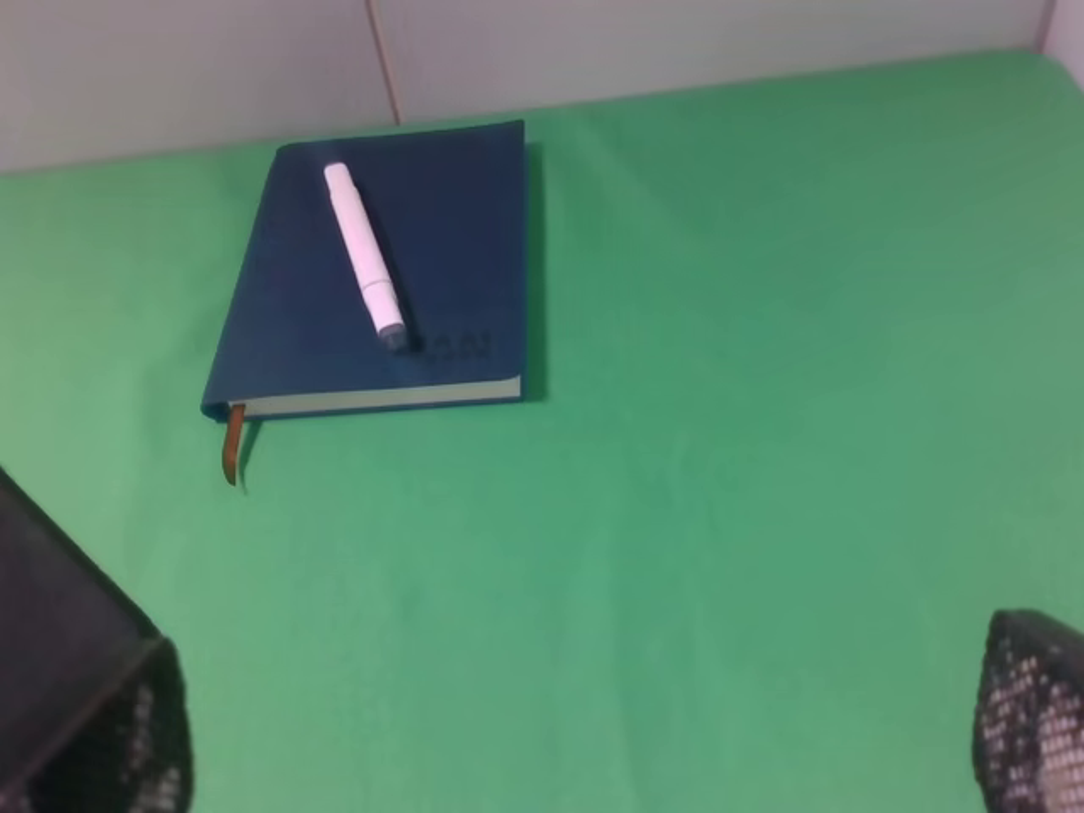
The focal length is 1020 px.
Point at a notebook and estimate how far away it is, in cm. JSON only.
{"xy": [459, 237], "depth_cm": 55.9}
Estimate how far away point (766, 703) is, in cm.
37.8
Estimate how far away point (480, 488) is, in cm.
46.1
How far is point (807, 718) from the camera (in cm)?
37.2
